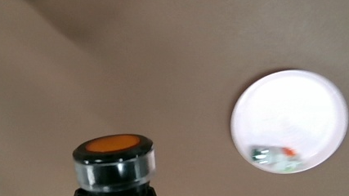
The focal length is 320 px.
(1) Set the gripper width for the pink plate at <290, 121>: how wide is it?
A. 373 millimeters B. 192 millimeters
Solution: B
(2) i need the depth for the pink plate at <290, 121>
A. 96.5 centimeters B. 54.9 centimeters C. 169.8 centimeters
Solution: B
